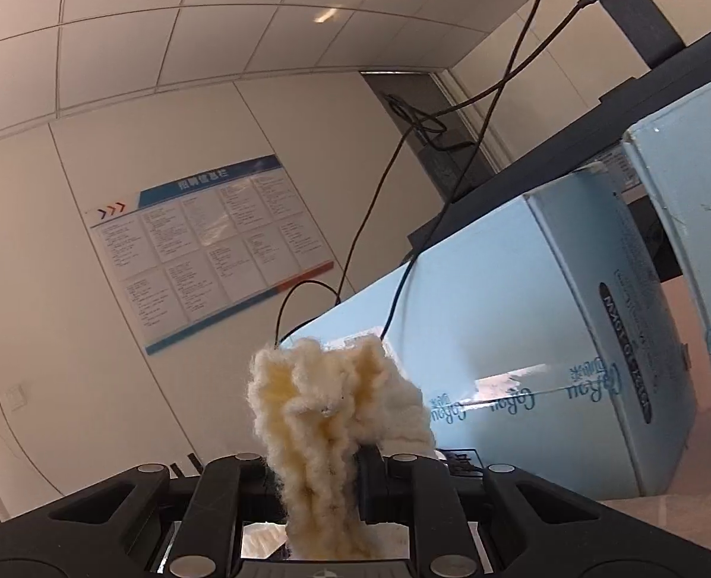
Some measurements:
What is the depth value of the spot at pixel (x=465, y=346)? Its depth is about 14.4 inches.
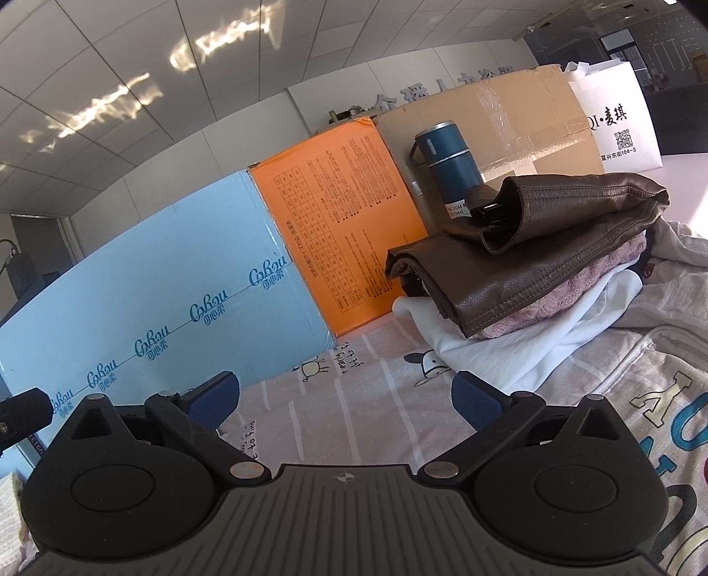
What is the depth value of the spot at pixel (x=122, y=208)? Its depth is about 133.7 inches.
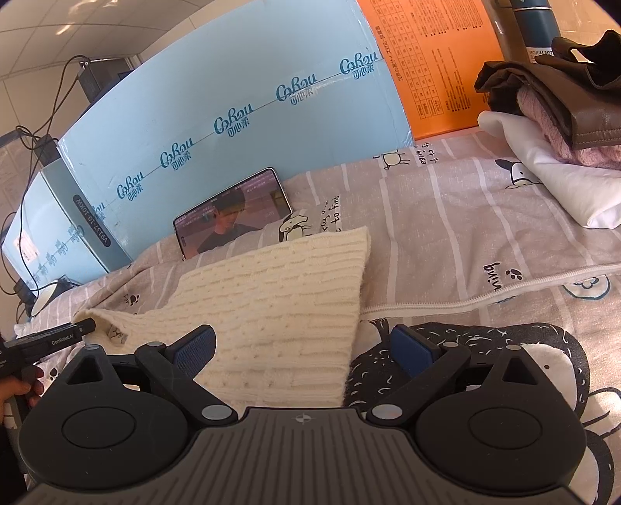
What is the depth value of the spot at pixel (x=229, y=418)? Its depth is about 2.1 inches.
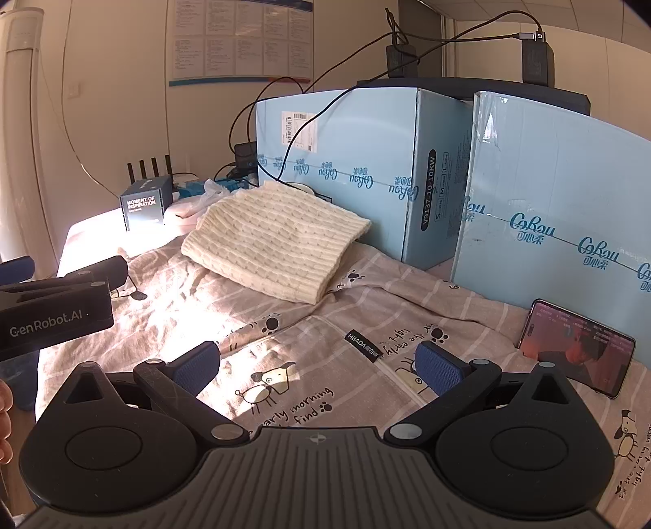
What is the depth value of the spot at pixel (x=269, y=31)? Its depth is about 67.9 inches.
